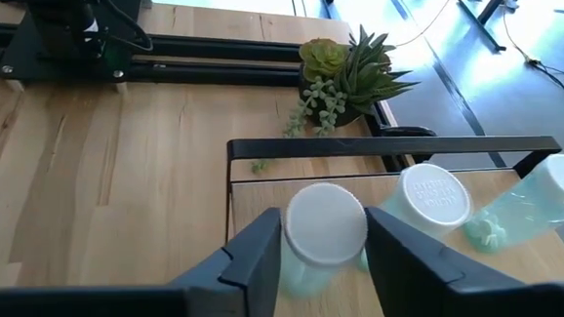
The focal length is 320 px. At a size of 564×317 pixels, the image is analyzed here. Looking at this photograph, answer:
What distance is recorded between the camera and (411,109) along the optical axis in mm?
1846

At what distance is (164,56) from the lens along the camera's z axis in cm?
43.2

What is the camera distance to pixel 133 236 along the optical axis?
0.290m

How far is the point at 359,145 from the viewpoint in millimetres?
158

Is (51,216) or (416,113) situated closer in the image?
(51,216)

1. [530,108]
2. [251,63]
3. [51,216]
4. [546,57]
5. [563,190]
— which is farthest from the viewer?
[546,57]

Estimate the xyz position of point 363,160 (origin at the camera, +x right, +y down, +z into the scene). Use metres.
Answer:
(0.102, 0.003, 0.391)

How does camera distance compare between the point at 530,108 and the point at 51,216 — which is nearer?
the point at 51,216

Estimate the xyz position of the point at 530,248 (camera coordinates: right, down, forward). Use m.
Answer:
(0.149, 0.054, 0.180)

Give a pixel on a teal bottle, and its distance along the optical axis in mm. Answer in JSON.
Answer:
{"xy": [322, 237], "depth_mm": 95}

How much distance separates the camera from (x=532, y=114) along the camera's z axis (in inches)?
79.34

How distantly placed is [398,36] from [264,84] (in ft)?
7.329

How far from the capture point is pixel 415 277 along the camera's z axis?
68 mm

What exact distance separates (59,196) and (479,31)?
317.9 cm

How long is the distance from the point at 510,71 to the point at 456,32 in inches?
20.81

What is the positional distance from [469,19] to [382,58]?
303.9cm

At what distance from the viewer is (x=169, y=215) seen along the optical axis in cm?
30.8

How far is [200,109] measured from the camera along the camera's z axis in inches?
15.53
